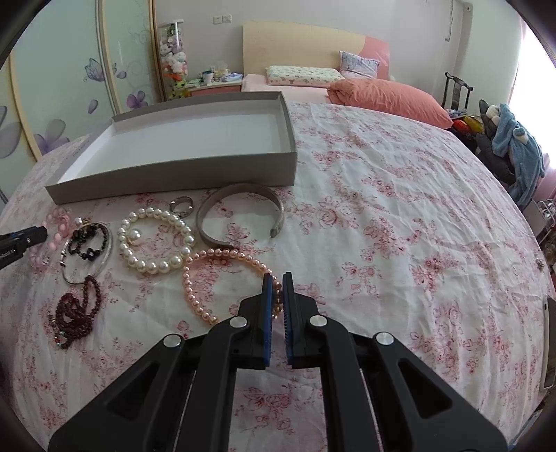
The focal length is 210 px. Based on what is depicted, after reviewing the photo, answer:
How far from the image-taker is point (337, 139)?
256mm

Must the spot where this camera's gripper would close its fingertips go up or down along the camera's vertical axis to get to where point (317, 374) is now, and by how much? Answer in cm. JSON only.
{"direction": "down", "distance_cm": 4.4}

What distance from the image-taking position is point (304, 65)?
1618mm

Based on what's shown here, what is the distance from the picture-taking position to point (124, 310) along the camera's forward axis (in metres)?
0.110

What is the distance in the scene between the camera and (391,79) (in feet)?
5.476

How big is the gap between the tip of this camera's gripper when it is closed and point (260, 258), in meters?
0.023

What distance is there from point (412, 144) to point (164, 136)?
0.374 metres

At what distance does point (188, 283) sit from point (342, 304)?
9.8 centimetres

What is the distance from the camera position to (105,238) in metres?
0.142

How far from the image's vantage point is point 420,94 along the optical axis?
0.883 m

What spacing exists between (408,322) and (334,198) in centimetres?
11.8

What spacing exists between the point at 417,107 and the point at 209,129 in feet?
3.789

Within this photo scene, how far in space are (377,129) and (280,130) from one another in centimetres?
16.7

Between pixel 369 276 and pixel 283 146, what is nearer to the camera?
pixel 369 276

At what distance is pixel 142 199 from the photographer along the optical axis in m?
0.178

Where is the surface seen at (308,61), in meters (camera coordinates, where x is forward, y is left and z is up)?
(1.592, -0.292, 1.561)

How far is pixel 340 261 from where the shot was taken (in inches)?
5.57

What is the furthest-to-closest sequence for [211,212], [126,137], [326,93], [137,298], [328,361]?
[326,93], [126,137], [211,212], [137,298], [328,361]

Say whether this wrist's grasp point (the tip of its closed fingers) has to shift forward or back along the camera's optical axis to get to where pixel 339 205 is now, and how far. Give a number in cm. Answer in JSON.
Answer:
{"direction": "forward", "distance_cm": 4.6}

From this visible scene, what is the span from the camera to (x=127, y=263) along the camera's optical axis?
133 millimetres

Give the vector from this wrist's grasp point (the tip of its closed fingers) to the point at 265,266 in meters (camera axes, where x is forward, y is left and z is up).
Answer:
(0.008, 0.009, 0.010)

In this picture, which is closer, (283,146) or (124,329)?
(124,329)

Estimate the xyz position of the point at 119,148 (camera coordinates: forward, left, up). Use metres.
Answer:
(0.247, 0.242, 0.117)

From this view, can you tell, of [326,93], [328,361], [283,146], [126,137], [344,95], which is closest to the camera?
[328,361]

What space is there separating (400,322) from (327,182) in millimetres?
137

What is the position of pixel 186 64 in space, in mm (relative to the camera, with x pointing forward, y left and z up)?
(1491, 880, 1556)

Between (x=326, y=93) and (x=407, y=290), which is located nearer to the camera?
(x=407, y=290)
